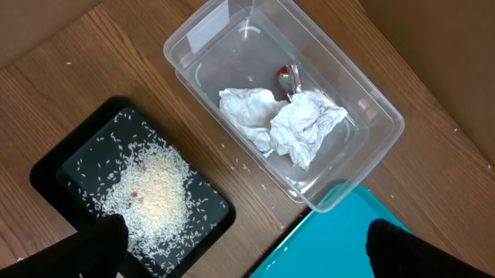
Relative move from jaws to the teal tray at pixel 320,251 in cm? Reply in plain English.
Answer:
Should be 12.4 cm right, 28.9 cm down and 23.1 cm forward.
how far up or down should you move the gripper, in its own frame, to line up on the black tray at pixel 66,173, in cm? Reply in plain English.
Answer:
The gripper's vertical error to the black tray at pixel 66,173, expressed in its own frame, is 15.1 cm down.
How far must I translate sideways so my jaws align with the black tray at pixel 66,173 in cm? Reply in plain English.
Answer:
It comes to 29.2 cm left.
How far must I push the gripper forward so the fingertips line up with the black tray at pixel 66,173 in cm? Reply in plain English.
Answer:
26.2 cm ahead.
